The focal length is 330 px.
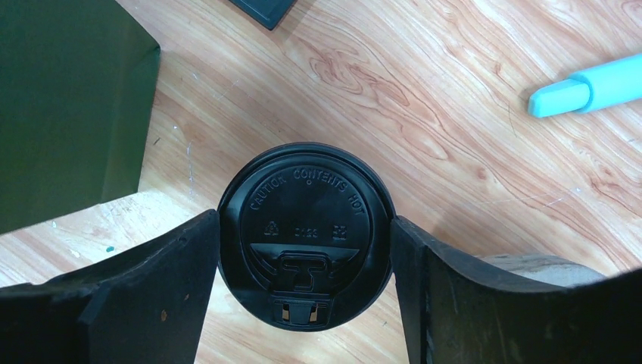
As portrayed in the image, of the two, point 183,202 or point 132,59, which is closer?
point 132,59

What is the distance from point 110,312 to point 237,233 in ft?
0.235

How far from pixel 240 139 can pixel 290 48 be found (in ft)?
0.254

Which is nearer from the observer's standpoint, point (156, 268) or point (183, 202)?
point (156, 268)

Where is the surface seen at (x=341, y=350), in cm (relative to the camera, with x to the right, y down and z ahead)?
(1.8, 13.5, 25.6)

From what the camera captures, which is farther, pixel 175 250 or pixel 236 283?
pixel 236 283

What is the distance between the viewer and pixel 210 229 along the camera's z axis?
0.132 m

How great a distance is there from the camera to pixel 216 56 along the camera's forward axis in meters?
0.241

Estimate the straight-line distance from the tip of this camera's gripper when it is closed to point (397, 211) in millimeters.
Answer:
126

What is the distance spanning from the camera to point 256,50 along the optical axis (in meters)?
0.242

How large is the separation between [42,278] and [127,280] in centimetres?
23.4

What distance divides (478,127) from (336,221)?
0.174 m

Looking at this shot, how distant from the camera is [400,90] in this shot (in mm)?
250

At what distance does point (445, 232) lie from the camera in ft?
0.843

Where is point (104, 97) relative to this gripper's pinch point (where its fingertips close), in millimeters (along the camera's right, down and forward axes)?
(-109, -63, 24)

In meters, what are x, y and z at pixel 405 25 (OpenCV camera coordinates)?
(0.067, -0.119, 0.248)

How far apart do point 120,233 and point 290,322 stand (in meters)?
0.172

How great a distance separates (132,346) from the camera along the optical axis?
0.078 m

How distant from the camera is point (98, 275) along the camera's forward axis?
77mm

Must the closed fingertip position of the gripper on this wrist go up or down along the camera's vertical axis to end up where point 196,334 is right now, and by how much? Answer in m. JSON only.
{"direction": "down", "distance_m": 0.039}

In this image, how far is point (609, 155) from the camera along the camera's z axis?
263 millimetres

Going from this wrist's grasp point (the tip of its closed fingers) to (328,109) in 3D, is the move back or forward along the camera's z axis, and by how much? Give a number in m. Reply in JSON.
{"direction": "forward", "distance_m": 0.098}

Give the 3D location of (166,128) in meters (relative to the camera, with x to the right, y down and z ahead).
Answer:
(-0.112, -0.038, 0.241)

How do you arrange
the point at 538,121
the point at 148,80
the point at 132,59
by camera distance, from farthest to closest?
1. the point at 538,121
2. the point at 148,80
3. the point at 132,59

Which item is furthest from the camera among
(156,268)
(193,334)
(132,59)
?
(132,59)

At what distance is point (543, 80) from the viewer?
256mm

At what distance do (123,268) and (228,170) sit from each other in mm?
165
